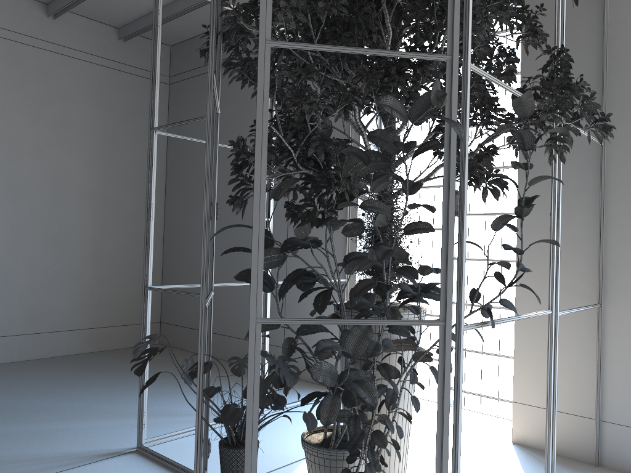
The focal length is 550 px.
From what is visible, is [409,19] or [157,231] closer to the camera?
[409,19]

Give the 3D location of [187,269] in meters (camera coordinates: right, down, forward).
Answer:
(-1.75, 0.45, 7.48)

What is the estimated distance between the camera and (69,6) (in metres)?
6.43

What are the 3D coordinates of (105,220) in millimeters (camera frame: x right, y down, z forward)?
(-2790, -216, 7244)

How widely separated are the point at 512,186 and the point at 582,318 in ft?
4.65

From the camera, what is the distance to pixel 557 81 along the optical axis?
285 cm

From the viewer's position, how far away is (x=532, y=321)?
415 centimetres

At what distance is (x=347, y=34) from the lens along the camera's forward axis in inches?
113

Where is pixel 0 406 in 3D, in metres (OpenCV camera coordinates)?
(-2.73, 1.47, 4.73)

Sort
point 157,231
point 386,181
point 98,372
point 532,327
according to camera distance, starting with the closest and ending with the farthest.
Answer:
1. point 386,181
2. point 532,327
3. point 98,372
4. point 157,231

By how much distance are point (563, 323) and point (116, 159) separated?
5856 mm

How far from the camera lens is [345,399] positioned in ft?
7.93

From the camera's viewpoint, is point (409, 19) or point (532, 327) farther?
point (532, 327)

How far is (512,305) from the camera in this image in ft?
8.40

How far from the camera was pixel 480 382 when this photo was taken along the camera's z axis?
16.4 ft

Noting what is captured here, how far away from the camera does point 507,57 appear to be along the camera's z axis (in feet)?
12.6

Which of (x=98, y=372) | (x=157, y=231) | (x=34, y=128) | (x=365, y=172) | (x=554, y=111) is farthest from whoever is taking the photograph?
(x=157, y=231)

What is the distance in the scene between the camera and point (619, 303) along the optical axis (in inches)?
148

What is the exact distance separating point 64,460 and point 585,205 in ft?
13.1

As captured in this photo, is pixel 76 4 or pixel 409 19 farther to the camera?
pixel 76 4

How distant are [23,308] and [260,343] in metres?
5.46

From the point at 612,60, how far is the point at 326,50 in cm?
266

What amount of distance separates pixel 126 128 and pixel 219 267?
7.70 ft
